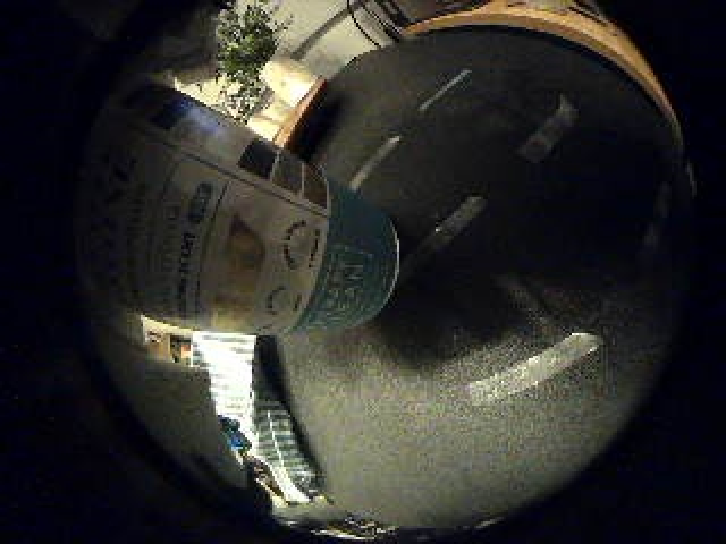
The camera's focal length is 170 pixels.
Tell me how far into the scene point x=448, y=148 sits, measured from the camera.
8.0 cm.
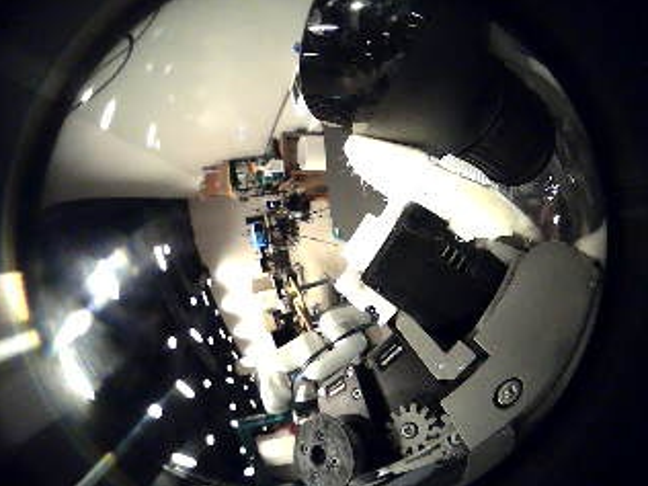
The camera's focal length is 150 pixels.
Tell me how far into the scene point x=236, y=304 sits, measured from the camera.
564.8 cm.
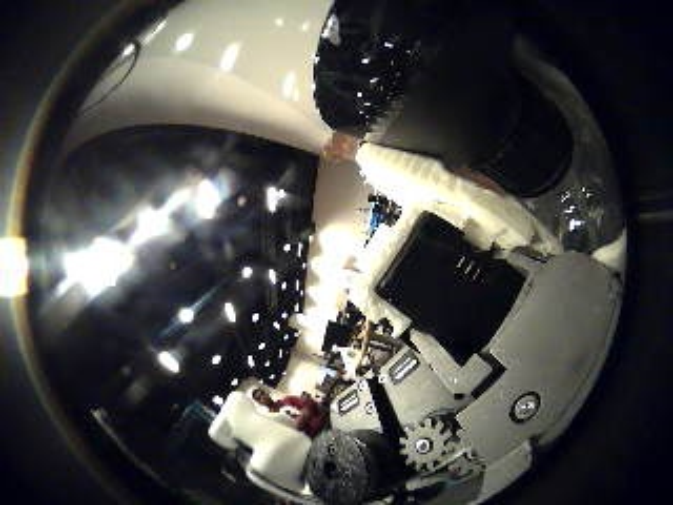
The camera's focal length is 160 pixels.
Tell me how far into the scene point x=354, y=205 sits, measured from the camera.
577.6 cm.
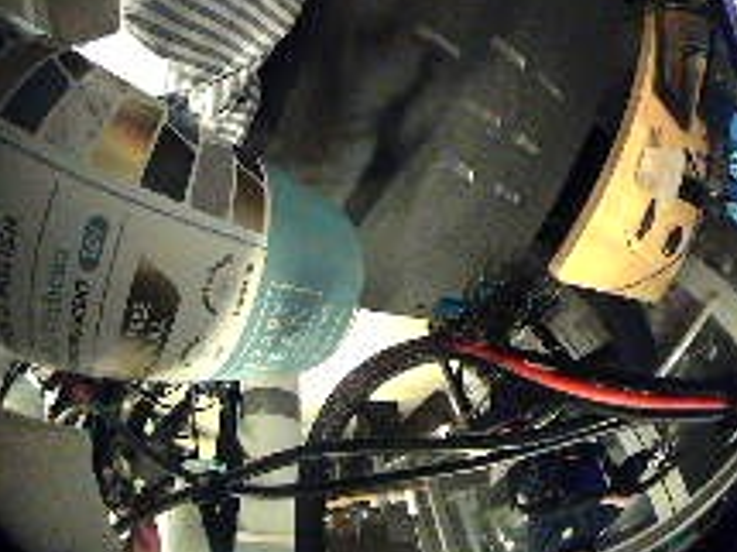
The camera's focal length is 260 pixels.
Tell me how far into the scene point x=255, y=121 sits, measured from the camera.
19.2 cm.
